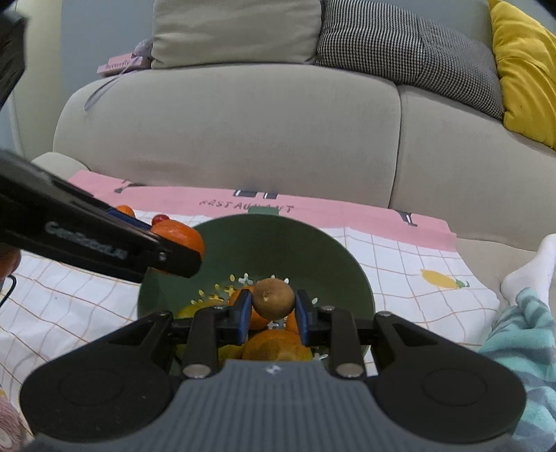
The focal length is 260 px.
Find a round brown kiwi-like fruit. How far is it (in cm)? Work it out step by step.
Location: (273, 295)
Endpoints: (273, 278), (273, 320)
Span in pixels = 320 - 278 = 42 px
Real span: about 2.2 cm
Depth = focal length * real span / span in pixels = 260 * 2.2 / 42 = 13.6 cm
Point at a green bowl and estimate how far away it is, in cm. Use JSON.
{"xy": [259, 245], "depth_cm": 28.8}
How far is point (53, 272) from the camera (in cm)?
28.4
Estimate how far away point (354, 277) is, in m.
0.230
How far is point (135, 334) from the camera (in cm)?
7.2
